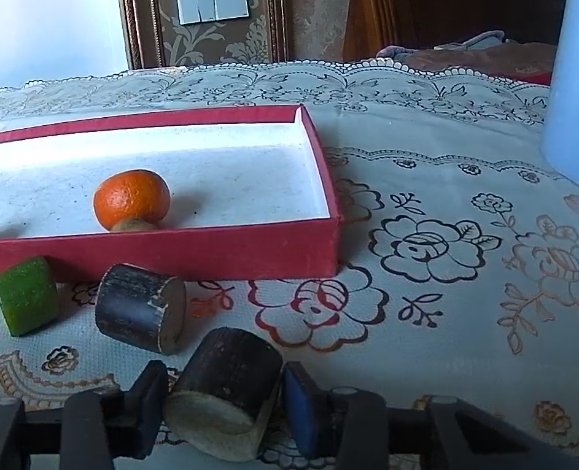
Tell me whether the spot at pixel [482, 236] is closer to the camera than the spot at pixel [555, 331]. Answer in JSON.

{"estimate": false}

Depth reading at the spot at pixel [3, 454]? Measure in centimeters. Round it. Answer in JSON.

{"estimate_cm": 6}

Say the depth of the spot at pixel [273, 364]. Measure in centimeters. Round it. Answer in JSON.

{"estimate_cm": 13}

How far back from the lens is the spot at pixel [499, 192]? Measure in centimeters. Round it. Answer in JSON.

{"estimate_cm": 31}

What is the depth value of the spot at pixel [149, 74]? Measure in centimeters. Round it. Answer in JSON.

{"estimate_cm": 65}

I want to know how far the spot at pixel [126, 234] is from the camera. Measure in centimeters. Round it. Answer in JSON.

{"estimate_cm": 20}

